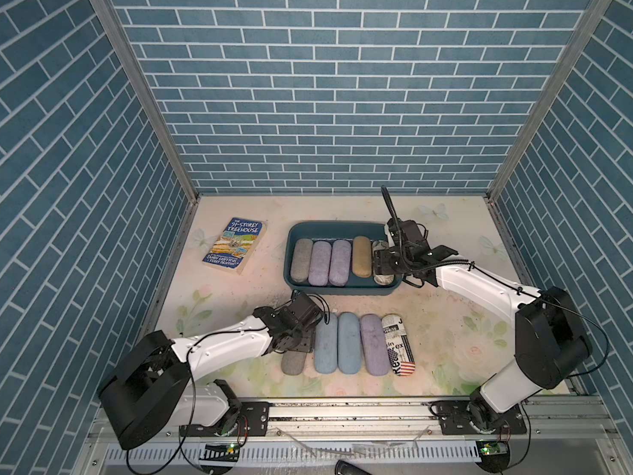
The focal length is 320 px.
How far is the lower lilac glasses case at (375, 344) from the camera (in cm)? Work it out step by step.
Physical size: about 16.3 cm
Edges: (370, 313), (380, 376)
Size in pixels = sqrt((380 - 370)^2 + (376 - 313)^2) = 64 px
Distance = focal length * physical size / size in pixels = 320 * 16.3 / 64 = 81.5 cm
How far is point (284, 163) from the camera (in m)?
1.16
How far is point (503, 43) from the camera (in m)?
0.85
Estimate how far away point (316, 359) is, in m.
0.82
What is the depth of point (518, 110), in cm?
100.0
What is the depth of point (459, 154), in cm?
114.0
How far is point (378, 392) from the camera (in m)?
0.80
